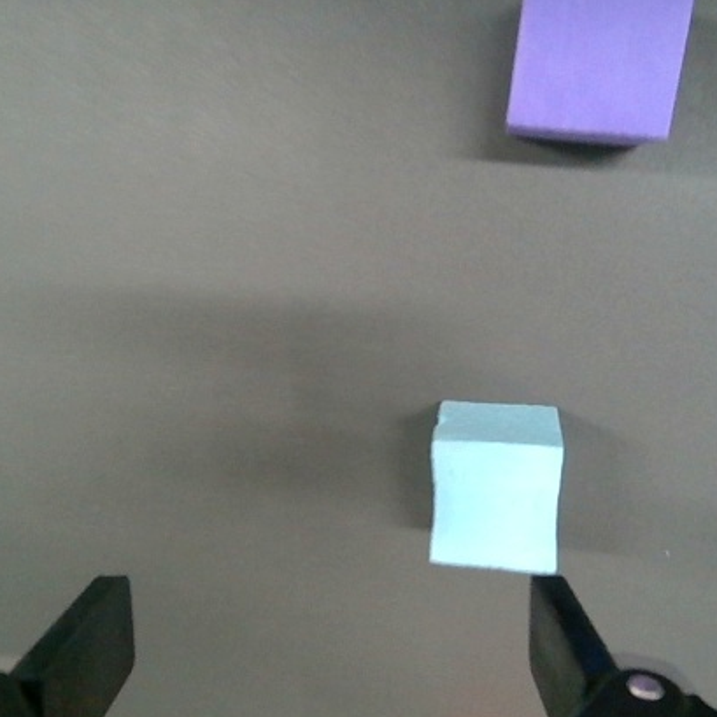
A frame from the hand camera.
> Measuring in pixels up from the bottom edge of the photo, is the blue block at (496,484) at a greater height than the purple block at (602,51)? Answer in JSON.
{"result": "no"}
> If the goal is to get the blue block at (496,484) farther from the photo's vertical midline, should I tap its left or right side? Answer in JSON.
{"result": "left"}
